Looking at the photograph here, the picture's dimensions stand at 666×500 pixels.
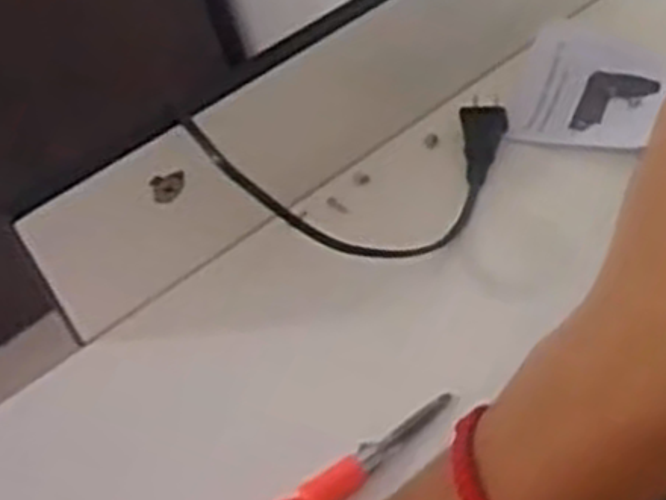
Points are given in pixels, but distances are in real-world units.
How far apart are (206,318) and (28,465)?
106 mm

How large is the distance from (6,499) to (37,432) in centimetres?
3.3

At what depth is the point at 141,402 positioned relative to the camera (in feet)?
1.921

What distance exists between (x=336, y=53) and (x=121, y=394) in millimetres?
200

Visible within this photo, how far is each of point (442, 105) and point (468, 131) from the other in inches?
1.37

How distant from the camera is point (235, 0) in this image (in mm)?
1351

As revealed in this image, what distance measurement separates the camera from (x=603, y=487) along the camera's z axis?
28.7cm

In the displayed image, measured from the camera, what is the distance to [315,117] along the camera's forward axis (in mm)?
618

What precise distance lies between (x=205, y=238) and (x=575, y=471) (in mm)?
355

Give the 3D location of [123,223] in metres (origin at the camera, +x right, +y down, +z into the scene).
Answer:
(-0.098, -0.014, 0.579)

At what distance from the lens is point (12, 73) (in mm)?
1483

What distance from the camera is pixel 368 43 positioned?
61.4 centimetres

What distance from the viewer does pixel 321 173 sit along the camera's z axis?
640 millimetres

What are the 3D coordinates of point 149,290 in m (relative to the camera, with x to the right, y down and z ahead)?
(-0.090, 0.019, 0.608)

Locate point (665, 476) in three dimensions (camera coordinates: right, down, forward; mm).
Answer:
(85, 59, 286)

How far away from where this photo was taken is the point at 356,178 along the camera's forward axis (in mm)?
647

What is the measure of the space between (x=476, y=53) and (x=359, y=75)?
0.087m

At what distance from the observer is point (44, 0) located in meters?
1.436
